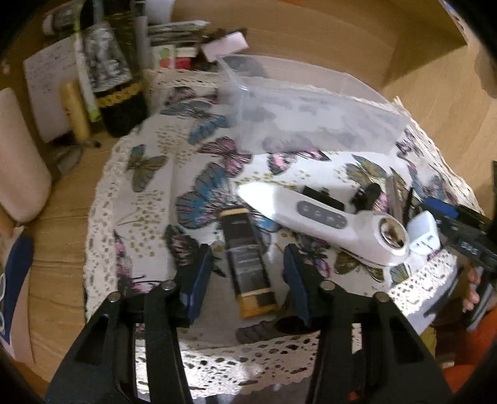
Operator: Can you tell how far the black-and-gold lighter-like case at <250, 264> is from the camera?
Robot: 11.8 centimetres, roughly.
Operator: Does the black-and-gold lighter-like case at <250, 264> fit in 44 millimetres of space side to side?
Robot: yes
